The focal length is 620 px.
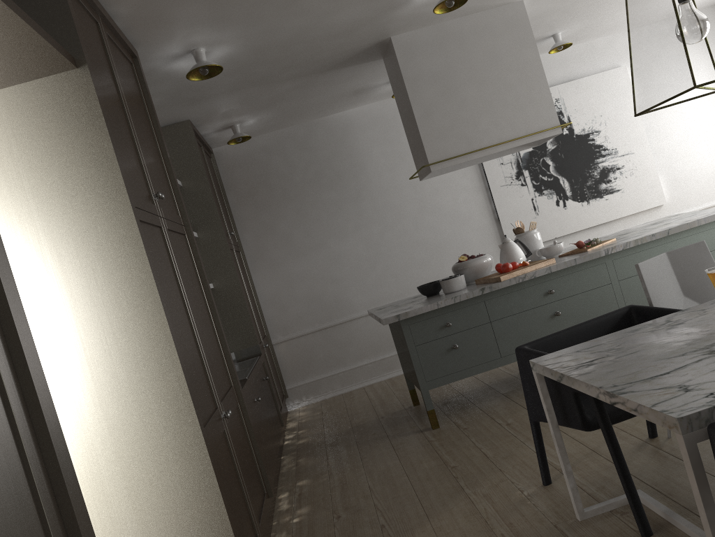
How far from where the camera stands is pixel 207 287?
9.78ft

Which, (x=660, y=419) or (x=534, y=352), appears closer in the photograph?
(x=660, y=419)

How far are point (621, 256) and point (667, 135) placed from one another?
2619 mm

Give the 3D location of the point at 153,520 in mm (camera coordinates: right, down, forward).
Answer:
(-649, 802, 1974)

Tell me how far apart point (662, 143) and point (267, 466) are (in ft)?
15.4

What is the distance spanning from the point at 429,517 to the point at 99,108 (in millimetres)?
1969

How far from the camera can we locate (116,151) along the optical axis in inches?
78.6

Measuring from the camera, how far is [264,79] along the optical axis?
3995 millimetres

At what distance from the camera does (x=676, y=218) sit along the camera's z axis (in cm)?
418

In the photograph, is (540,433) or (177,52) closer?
(540,433)

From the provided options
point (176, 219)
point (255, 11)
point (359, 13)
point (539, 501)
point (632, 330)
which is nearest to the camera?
point (632, 330)

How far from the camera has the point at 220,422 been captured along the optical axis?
242cm

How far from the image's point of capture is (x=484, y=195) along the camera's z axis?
18.3ft

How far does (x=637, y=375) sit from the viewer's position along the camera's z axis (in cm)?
165

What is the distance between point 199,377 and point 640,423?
1.97 m

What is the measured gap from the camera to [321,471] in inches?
138

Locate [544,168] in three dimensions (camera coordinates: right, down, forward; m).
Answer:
(1.69, -0.90, 5.59)

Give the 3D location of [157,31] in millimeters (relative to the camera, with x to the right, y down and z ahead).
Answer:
(-929, -1098, 2876)

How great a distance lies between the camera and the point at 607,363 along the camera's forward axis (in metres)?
1.84

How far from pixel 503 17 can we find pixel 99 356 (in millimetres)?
3270

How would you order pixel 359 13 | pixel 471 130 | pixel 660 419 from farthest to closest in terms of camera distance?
pixel 471 130, pixel 359 13, pixel 660 419

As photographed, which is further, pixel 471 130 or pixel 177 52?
pixel 471 130

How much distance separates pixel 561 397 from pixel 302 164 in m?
3.76
